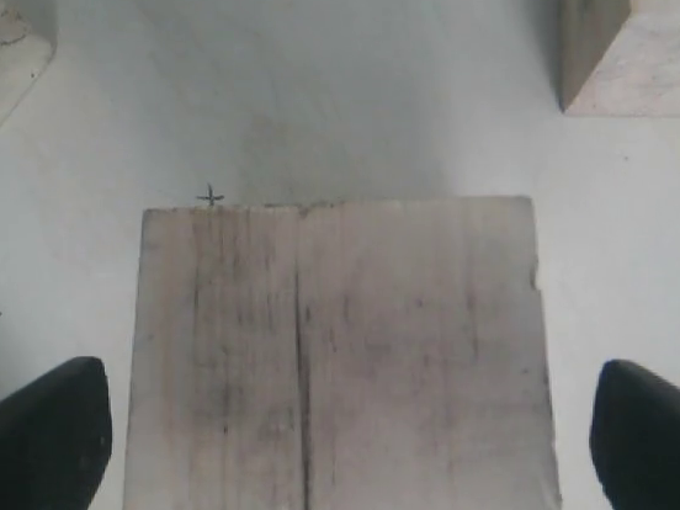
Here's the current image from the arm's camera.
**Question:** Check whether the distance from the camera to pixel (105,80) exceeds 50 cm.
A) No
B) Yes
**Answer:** A)

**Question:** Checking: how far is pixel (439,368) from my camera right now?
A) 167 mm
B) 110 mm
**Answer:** B)

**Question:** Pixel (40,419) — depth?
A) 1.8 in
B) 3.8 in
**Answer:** B)

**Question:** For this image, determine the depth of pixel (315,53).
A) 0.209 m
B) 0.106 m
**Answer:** A)

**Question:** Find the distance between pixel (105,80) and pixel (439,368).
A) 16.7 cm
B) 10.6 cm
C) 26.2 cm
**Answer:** A)

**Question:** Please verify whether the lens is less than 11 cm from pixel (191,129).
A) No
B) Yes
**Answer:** A)

